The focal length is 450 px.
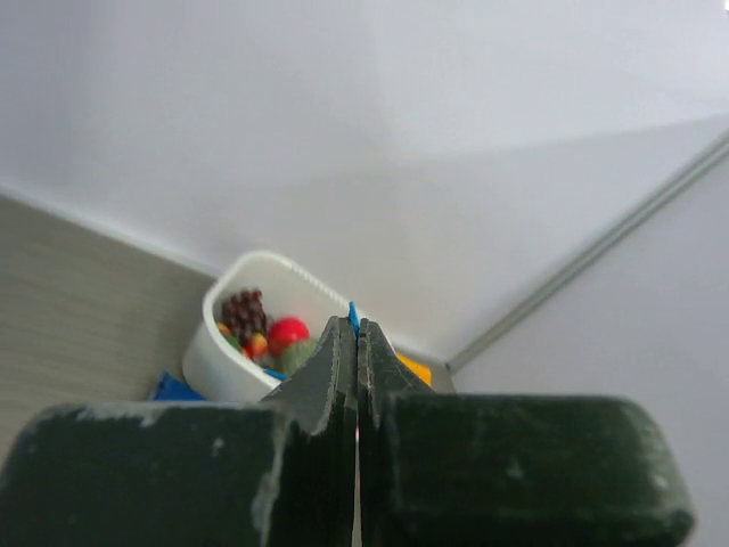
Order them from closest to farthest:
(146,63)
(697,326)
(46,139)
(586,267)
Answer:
(146,63)
(46,139)
(697,326)
(586,267)

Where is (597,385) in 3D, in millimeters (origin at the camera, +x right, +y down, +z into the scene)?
(501, 237, 959)

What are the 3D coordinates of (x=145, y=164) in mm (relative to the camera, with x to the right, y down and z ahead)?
(-379, -191, 764)

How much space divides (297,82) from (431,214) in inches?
14.94

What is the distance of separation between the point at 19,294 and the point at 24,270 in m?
0.049

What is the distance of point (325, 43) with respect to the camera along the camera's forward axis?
69.1 centimetres

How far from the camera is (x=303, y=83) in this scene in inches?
28.48

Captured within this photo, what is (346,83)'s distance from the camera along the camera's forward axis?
28.95 inches

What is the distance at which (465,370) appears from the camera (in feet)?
4.143

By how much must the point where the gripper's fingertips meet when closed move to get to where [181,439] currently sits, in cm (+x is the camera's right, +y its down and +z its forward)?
(-1.0, -0.6, -11.7)

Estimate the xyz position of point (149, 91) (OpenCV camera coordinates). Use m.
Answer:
(-0.336, -0.287, 0.690)

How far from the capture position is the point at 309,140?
78.9 centimetres

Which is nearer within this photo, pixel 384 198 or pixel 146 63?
pixel 146 63

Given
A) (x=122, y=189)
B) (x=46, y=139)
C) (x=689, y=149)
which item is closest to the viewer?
(x=46, y=139)

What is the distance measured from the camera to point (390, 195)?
894 millimetres

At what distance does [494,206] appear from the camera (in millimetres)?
958

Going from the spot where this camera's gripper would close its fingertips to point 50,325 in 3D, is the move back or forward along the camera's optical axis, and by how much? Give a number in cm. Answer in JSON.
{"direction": "forward", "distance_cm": 46.9}

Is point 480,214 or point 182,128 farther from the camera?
point 480,214

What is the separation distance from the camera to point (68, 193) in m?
0.770

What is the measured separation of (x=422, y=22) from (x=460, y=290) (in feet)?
2.021

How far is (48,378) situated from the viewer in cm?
56.9

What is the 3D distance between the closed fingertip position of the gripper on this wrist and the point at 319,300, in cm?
71.0

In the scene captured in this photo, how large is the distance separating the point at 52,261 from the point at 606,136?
102.6 centimetres

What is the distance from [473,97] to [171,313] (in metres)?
0.651

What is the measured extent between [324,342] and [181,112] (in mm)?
722

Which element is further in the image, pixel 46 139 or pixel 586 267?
pixel 586 267

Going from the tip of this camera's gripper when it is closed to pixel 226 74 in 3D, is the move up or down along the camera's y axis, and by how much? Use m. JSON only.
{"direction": "up", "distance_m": 0.333}
